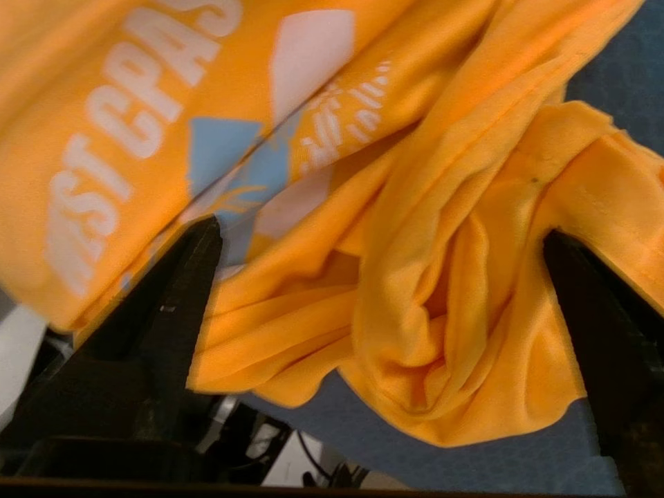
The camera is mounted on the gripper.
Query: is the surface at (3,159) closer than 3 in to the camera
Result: no
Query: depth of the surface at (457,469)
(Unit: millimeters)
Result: 188 mm
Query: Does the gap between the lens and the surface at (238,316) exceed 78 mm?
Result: yes
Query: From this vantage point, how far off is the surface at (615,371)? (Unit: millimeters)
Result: 83 mm
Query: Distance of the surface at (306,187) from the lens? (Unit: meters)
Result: 0.137 m
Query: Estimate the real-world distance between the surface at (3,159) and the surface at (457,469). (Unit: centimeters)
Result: 20.3 cm
